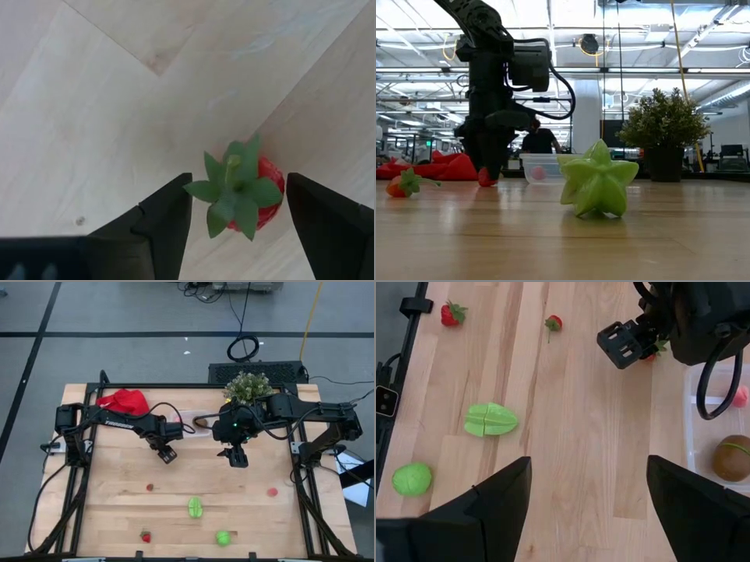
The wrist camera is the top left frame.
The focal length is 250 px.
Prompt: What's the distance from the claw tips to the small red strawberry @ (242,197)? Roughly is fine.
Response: 0.02 meters.

